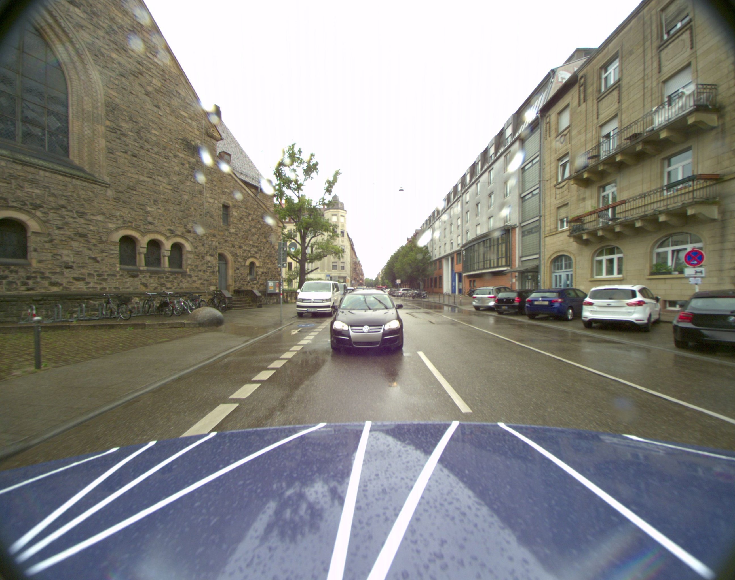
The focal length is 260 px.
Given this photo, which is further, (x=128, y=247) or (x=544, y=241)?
(x=544, y=241)

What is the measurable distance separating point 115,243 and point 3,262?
3.08 meters

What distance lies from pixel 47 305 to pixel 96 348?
5921mm

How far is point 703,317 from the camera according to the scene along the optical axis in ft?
19.3

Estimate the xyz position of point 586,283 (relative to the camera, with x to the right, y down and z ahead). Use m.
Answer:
(13.85, -0.58, 16.40)

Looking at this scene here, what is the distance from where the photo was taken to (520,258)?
80.5 ft

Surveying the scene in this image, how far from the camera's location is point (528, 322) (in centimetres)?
1234

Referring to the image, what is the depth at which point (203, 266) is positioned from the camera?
15.0m

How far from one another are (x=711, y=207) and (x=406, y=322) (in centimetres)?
1278

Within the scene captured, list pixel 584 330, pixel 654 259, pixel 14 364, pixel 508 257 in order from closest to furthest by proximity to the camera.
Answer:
1. pixel 14 364
2. pixel 584 330
3. pixel 654 259
4. pixel 508 257

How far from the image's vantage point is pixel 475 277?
1362 inches

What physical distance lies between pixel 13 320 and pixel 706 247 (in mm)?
26325

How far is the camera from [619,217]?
14097 millimetres

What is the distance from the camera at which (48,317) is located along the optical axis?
9.67 metres

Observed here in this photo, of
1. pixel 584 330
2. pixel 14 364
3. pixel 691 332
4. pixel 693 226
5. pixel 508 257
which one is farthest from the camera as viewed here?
pixel 508 257

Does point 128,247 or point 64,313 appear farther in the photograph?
point 128,247

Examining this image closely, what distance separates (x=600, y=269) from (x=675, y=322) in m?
12.2

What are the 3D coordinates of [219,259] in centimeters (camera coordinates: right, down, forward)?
(-1078, -243, 1859)

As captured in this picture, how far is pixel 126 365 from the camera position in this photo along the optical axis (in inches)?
215

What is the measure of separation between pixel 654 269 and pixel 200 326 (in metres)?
20.5

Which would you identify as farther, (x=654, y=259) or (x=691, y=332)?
(x=654, y=259)

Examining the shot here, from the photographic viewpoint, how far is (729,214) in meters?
9.89

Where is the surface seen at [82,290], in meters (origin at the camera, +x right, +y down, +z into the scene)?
(-11.75, -0.12, 10.59)
